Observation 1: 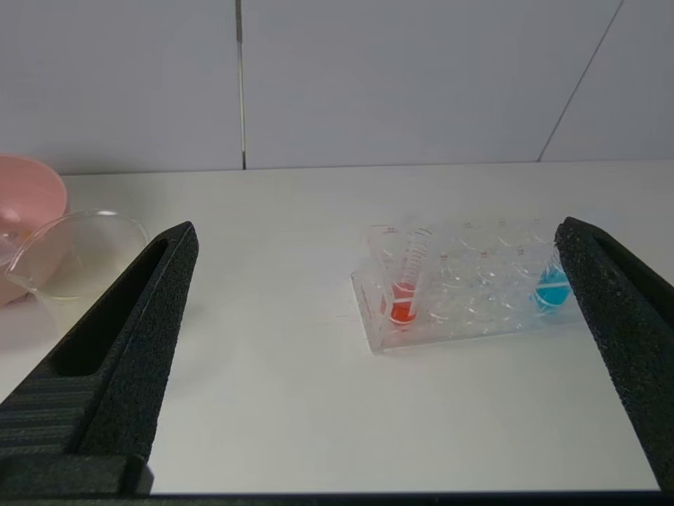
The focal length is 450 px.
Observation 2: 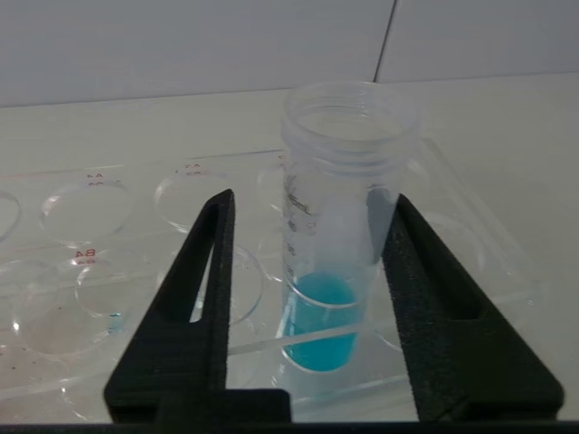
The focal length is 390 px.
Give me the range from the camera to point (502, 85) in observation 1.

around 20.6 inches

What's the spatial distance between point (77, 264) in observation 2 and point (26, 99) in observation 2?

around 6.8 inches

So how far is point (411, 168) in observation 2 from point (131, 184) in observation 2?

around 7.6 inches

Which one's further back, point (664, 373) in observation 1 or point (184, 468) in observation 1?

point (184, 468) in observation 1

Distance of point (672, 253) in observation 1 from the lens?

around 20.9 inches

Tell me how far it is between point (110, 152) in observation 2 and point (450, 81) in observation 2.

around 12.3 inches

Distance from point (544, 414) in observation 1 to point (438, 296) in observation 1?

around 5.2 inches

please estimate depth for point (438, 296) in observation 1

around 15.7 inches

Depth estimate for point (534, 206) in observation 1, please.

around 22.0 inches

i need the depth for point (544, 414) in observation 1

around 15.0 inches

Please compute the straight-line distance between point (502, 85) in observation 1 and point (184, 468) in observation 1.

around 19.8 inches

